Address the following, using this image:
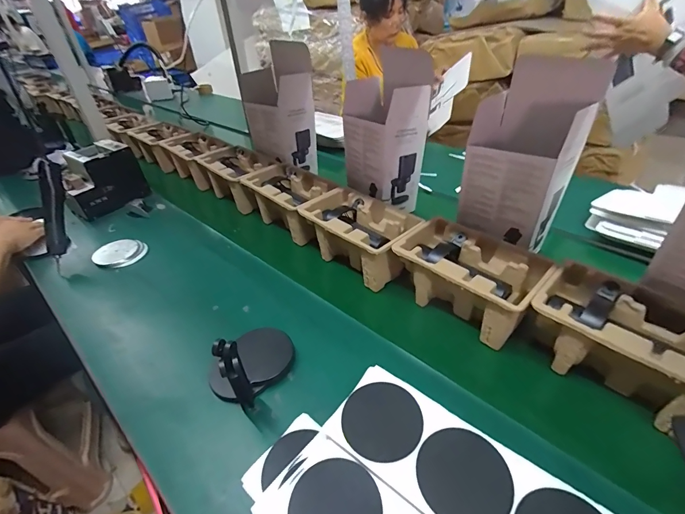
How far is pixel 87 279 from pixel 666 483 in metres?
1.031

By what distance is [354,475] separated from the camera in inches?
14.61

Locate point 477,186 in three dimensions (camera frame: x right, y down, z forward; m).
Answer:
(0.257, -0.134, 0.650)

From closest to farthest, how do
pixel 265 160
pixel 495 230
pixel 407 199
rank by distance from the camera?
pixel 495 230 → pixel 407 199 → pixel 265 160

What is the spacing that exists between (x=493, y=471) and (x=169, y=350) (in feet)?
1.691

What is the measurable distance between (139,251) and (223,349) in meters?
0.514

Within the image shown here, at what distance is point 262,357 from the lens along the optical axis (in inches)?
20.57

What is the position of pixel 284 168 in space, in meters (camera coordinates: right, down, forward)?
(-0.153, -0.233, 0.898)

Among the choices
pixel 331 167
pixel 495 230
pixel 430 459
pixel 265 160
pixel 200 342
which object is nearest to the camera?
pixel 430 459

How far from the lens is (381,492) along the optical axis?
357 mm

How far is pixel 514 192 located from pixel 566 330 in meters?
0.267

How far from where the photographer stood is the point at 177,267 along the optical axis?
2.508 feet

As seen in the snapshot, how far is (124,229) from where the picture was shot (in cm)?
87.6

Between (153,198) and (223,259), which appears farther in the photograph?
(153,198)

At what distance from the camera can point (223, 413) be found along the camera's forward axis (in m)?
0.488

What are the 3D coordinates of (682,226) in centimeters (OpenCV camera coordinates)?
(46.8, -4.2, 47.1)

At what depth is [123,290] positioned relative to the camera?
2.350ft

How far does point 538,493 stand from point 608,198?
0.743 metres

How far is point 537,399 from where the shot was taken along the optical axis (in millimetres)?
516

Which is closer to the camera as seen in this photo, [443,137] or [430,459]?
[430,459]

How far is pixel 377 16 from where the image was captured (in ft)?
4.576

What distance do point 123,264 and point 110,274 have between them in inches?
1.28

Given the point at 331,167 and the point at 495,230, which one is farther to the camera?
the point at 331,167
